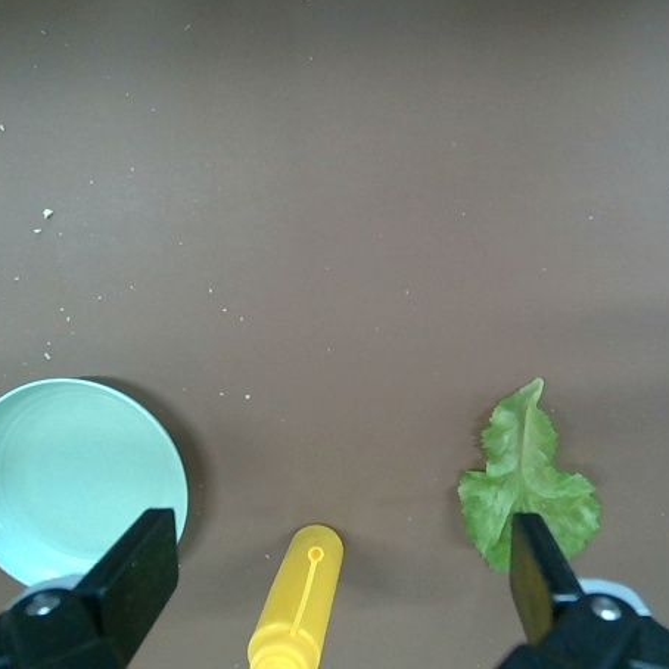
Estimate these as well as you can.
(1) Which way is the mint-green plate at (67, 459), left or right of the gripper jaws?
Solution: Looks like left.
(2) what sideways move puts the gripper in line with the green lettuce leaf at (519, 481)?
Solution: Just about 125 mm to the right.
(3) Tell me whether the jaws would still fall short of the green lettuce leaf at (519, 481) once pushed 620 mm along their axis. (Y/N)
Solution: N
(4) how far sideways is the yellow squeeze bottle at (286, 640) from the tool tip
Solution: Maybe 52 mm to the left.
(5) How far above or below the gripper's pointing line does the yellow squeeze bottle at (286, 640) sit in the in-hand camera?
Solution: Jog 169 mm down.
